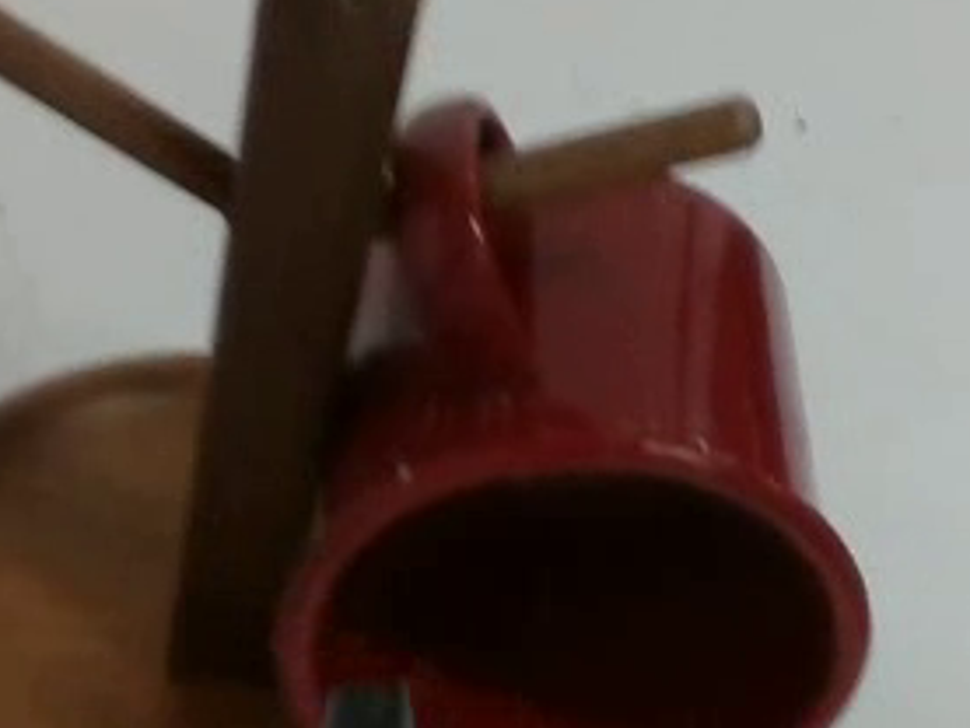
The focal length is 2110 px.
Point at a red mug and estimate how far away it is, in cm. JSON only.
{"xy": [579, 544], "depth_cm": 41.7}
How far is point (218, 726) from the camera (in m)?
0.41
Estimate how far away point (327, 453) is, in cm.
36.0
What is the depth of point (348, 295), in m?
0.33
